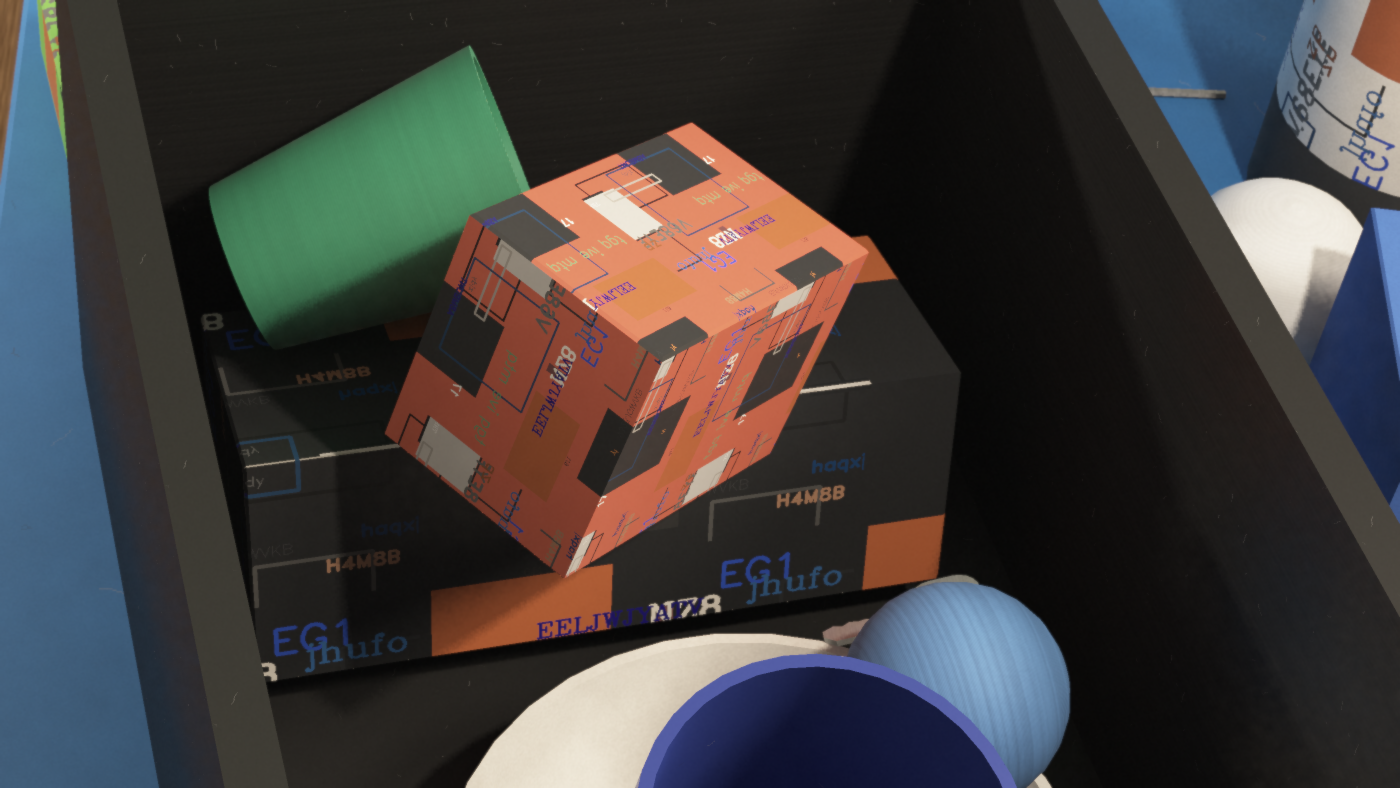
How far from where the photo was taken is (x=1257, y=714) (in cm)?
66.0

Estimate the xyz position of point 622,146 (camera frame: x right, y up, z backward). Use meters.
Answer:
(-0.022, 0.072, -0.803)

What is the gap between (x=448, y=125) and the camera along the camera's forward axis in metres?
0.698

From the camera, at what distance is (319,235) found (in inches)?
27.62

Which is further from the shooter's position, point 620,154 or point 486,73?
point 486,73

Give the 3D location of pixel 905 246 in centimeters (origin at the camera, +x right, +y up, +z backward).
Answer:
(6.3, 4.5, -85.3)

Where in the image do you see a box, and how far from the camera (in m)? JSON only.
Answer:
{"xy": [621, 343], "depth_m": 0.629}

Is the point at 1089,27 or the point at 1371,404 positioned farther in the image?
the point at 1371,404

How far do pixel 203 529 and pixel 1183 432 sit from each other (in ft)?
0.811

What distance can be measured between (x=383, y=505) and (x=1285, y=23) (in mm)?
447

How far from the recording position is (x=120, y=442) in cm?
69.7

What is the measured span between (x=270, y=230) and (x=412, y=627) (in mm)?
113

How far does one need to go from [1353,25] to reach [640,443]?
1.074ft

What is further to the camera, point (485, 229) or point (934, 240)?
point (934, 240)

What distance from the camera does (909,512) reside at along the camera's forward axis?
763mm

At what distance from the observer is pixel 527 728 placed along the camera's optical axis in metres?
0.696

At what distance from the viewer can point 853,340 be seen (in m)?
0.751

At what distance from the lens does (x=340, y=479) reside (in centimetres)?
70.1
